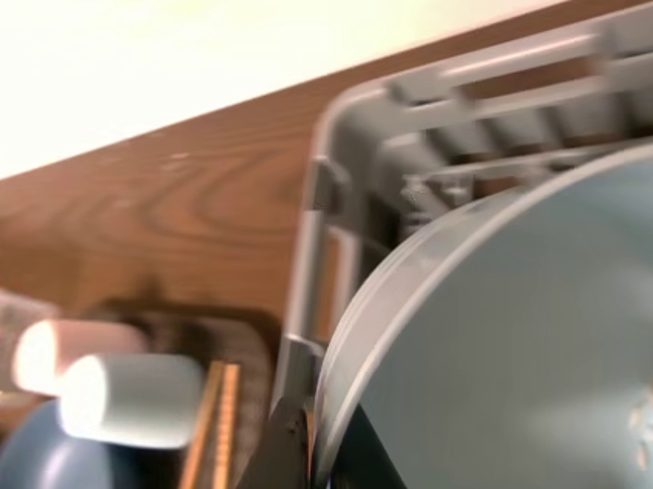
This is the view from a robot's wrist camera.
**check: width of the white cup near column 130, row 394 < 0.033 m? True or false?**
False

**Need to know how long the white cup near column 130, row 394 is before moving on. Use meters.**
Approximately 0.097 m

